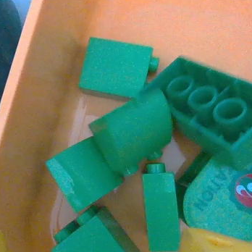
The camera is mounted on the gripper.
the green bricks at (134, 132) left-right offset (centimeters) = right by 2
